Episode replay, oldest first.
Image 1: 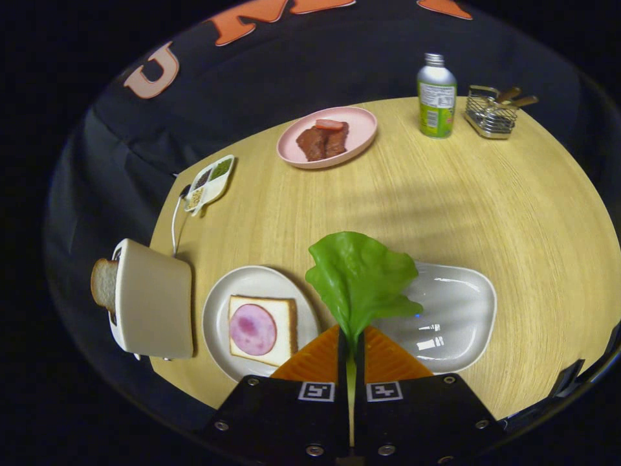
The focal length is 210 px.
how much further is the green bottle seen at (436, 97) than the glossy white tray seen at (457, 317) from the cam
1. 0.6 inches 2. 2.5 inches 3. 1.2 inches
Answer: 3
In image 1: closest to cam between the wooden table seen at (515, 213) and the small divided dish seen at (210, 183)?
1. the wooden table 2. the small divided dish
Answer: 1
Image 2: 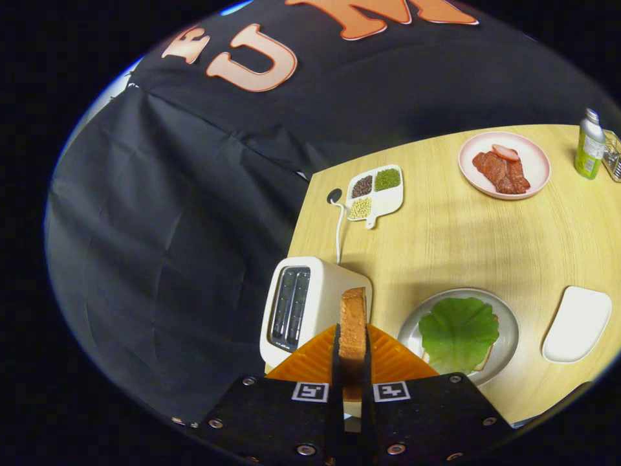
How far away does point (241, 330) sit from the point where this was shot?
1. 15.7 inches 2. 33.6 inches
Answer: 2
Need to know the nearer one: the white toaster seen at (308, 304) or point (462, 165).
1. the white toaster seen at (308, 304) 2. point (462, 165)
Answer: 1
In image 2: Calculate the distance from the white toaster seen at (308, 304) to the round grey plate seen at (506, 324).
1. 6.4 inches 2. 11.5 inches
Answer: 2
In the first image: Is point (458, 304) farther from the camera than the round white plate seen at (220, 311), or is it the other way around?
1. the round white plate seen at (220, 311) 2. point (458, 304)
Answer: 1
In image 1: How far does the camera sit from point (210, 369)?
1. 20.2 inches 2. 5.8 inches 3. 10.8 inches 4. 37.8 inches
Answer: 3
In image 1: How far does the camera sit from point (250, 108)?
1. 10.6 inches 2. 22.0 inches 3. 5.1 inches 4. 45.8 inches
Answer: 2
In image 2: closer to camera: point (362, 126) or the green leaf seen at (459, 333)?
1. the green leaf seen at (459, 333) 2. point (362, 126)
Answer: 1
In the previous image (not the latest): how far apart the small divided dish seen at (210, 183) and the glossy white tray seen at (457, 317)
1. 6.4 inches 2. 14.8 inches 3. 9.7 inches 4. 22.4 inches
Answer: 4
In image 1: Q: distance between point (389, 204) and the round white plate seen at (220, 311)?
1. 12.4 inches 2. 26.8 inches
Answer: 1
